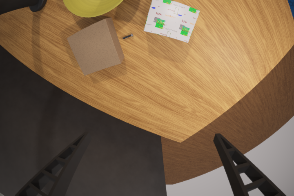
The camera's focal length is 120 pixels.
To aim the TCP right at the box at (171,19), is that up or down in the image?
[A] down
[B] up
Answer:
[B] up
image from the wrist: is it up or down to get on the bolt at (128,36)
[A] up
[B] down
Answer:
[A] up
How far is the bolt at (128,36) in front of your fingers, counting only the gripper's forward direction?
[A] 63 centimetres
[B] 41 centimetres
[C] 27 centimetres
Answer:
[C] 27 centimetres
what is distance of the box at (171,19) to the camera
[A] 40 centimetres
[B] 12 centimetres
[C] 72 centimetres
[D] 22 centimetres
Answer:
[D] 22 centimetres
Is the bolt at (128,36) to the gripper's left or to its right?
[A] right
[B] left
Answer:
[B] left
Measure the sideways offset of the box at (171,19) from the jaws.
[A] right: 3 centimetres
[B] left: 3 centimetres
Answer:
[A] right: 3 centimetres
